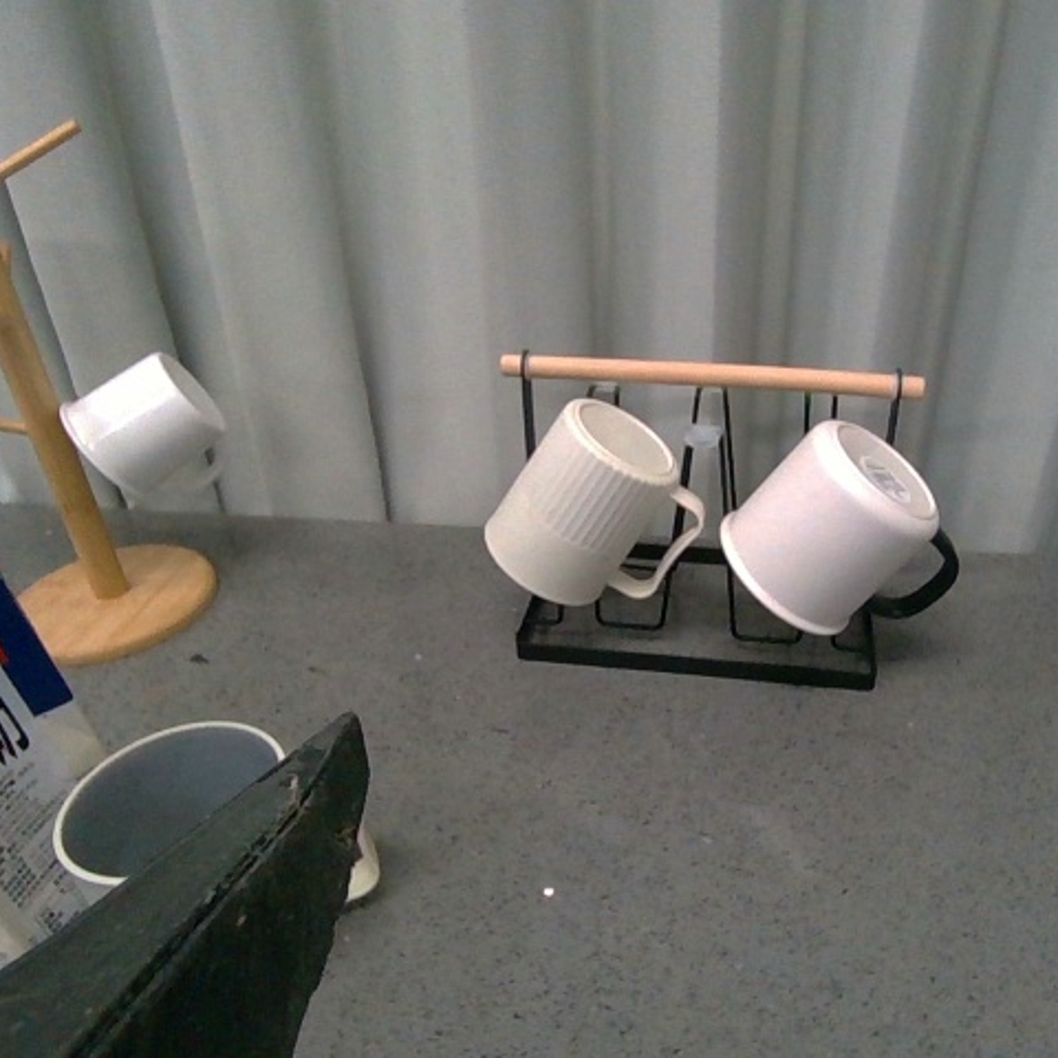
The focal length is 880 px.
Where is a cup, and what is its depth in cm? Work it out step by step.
Position in the image: (565, 527)
Opposite edges: (545, 599), (655, 434)
Apparent span = sqrt((655 - 545)^2 + (599 - 434)^2) = 198 px
Physical span: about 11.5 cm
Depth = focal length * physical span / apparent span = 880 * 11.5 / 198 = 51.1 cm
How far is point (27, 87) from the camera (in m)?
0.55
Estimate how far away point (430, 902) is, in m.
0.41
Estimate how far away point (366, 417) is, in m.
0.68
